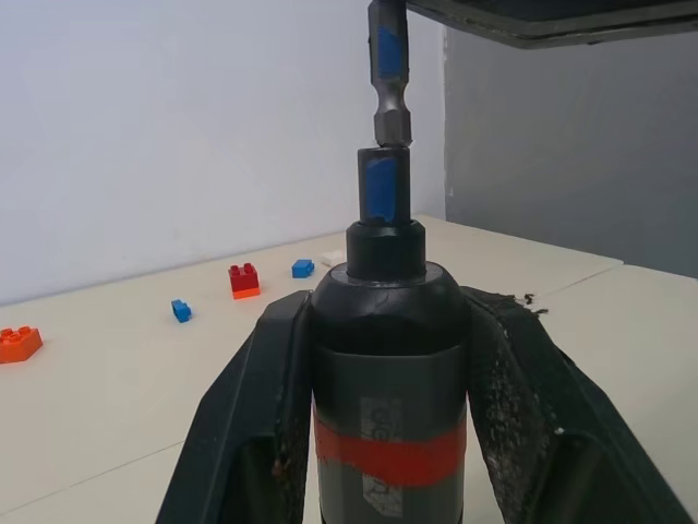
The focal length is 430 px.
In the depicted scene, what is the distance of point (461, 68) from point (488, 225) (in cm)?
29.3

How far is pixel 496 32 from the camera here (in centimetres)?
8.5

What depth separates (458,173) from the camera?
842 mm

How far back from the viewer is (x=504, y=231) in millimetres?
781

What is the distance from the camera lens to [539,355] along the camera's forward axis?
6.7 centimetres

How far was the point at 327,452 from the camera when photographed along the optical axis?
0.091 metres

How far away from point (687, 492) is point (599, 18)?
0.236 m

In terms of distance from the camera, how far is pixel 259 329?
0.259 ft

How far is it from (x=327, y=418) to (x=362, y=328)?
0.023 m

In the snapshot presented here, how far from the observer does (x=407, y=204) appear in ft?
0.277

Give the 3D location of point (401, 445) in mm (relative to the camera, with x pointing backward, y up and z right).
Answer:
(-83, -35, 10)

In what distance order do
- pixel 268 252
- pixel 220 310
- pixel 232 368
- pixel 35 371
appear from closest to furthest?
pixel 232 368, pixel 35 371, pixel 220 310, pixel 268 252

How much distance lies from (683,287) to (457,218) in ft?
1.492

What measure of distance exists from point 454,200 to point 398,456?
827 mm

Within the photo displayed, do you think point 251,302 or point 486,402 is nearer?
point 486,402

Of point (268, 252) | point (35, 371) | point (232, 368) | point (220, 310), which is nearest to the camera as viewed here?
point (232, 368)

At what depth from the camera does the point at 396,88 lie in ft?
0.264

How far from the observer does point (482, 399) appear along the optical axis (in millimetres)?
81

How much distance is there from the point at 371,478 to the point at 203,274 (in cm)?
55.2

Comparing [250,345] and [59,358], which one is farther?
[59,358]

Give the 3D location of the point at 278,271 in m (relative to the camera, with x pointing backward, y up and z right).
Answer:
(-0.591, -0.009, -0.095)

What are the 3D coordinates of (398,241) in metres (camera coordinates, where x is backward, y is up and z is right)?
(-0.083, 0.004, 0.010)

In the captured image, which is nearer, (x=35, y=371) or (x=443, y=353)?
(x=443, y=353)
